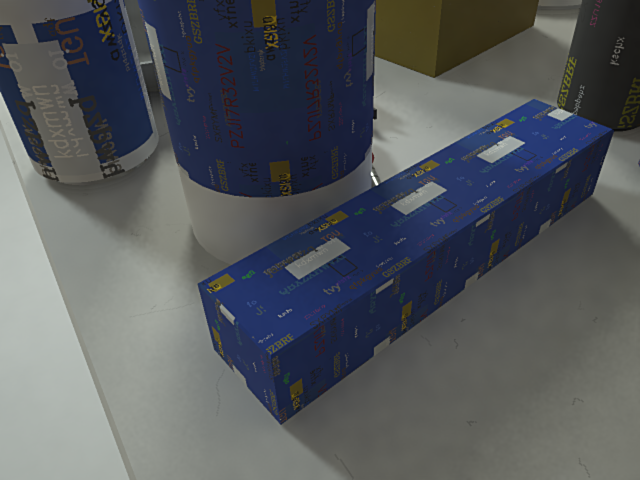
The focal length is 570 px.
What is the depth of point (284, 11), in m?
0.178
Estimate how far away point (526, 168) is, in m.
0.237
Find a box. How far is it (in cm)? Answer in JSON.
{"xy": [396, 253], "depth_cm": 20.0}
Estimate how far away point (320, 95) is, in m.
0.202
